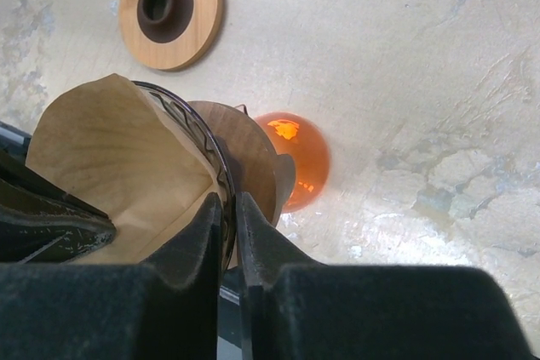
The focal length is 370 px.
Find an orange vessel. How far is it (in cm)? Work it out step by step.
Location: (295, 136)
Edges: (285, 112), (311, 201)
Size in pixels = √((311 - 285)² + (201 - 112)²) = 93 px
Physical size ≈ 8.2 cm
Distance = focal length · physical size / size in pixels = 370 · 8.2 / 93 = 32.6 cm
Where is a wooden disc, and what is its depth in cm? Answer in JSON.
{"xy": [169, 55], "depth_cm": 36.8}
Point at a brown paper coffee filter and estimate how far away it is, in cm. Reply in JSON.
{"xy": [110, 149], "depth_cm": 18.7}
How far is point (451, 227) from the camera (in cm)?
28.5
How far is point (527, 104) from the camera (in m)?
0.258
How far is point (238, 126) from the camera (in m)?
0.182
